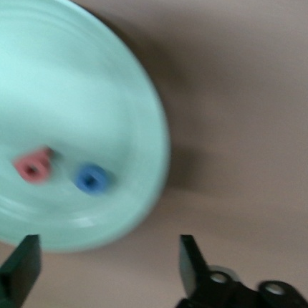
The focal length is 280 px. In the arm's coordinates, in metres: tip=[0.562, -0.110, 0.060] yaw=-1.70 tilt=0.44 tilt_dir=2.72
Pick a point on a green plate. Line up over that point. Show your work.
Green plate: at (4, 58)
Going straight down, the gripper lands at: (123, 184)
Offset right in the image ≈ -0.079 m
Offset up in the image ≈ 0.094 m
Image right, in the arm's axes = (cos(yaw), sin(yaw)) = (cos(-1.70), sin(-1.70)) = (-0.129, -0.992)
Image up, in the arm's axes = (-sin(yaw), cos(yaw)) = (0.992, -0.129)
Move = offset right * image right + offset up * image up = -0.079 * (-0.129, -0.992) + 0.094 * (0.992, -0.129) = (0.103, 0.066) m
Goal = tip + move = (0.562, -0.110) + (0.103, 0.066) = (0.665, -0.044) m
Length of the move = sqrt(0.103^2 + 0.066^2) = 0.122 m
Lined up to begin with (within 0.02 m)? 0.122 >= 0.02, so no
